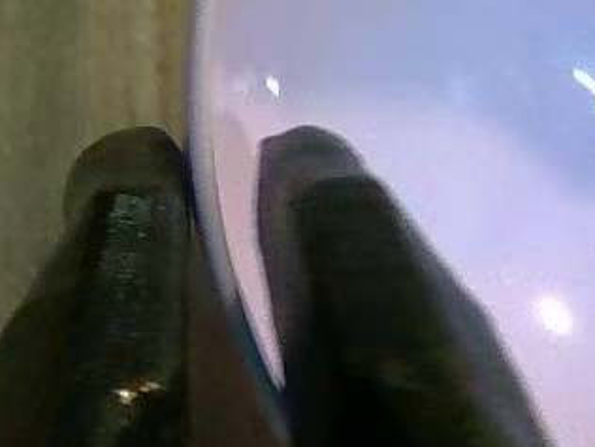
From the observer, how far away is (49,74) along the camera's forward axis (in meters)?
0.137

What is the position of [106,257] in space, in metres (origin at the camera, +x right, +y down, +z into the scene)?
(-0.017, 0.003, 0.066)

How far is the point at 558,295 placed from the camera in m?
0.153

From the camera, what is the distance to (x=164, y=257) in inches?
2.72

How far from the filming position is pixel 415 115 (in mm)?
138

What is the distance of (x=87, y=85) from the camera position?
0.460 ft

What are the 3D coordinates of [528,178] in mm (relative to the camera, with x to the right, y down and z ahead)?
(43, -9, 151)

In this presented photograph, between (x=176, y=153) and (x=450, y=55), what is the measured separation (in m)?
0.063

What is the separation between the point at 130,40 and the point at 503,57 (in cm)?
7.2

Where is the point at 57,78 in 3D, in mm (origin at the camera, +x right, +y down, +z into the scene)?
(-46, -27, 138)

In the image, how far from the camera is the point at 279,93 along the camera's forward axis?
0.123 m

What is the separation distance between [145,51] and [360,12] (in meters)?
0.047

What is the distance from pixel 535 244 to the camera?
0.152 metres

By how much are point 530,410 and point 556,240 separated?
0.093 m

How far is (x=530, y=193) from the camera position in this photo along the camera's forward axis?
0.497ft

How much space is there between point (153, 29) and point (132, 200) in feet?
0.297

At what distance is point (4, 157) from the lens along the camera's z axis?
4.92 inches

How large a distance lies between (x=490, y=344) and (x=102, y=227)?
36 millimetres
